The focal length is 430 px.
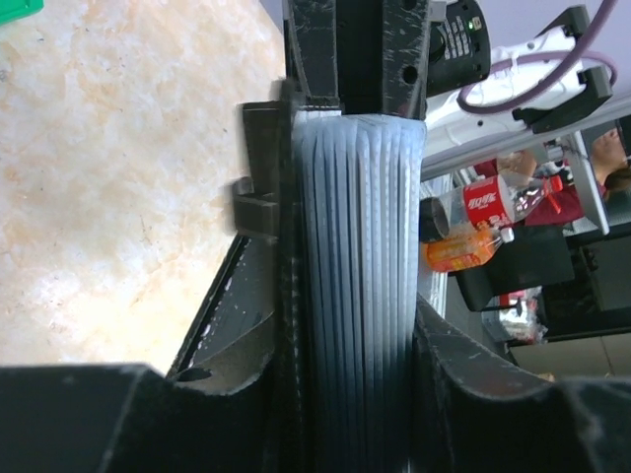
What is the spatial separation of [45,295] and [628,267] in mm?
5197

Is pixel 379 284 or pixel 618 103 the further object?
pixel 618 103

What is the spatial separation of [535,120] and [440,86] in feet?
0.79

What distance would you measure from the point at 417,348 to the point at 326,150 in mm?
48

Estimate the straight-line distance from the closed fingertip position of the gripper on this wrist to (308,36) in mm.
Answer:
116

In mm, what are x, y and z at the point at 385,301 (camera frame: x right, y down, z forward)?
(16, 15, 97)

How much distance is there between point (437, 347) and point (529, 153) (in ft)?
3.66

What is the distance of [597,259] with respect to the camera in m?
4.42

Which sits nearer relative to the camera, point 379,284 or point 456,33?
point 379,284

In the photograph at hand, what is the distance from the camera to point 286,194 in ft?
0.32

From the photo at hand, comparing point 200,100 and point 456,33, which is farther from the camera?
point 200,100

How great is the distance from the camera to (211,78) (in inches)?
22.96

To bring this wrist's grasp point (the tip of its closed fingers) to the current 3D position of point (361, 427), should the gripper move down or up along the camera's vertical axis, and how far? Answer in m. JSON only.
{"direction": "down", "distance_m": 0.025}

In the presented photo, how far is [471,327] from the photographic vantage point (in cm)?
335.1

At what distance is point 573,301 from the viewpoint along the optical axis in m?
4.30

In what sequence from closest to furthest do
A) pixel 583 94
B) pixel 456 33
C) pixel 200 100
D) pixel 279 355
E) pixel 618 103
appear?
pixel 279 355
pixel 456 33
pixel 583 94
pixel 200 100
pixel 618 103

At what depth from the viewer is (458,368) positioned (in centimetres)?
7.5

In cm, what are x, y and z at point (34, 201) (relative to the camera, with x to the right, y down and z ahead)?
(-23.2, -2.9, 37.5)

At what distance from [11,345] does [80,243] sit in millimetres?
96

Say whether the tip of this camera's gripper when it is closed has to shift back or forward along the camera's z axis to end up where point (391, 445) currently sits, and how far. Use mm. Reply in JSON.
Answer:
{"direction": "back", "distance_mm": 48}

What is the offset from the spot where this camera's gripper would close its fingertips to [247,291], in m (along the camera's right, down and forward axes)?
(-0.096, 0.048, 0.388)

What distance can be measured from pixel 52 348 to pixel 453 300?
300.2 centimetres

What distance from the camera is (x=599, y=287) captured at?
4228mm

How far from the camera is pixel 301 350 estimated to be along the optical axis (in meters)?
0.09

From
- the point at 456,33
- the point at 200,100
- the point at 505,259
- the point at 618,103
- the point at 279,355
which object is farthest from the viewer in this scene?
the point at 505,259

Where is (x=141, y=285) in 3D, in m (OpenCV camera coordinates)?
(-0.168, 0.048, 0.432)

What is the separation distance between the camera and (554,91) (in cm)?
38.8
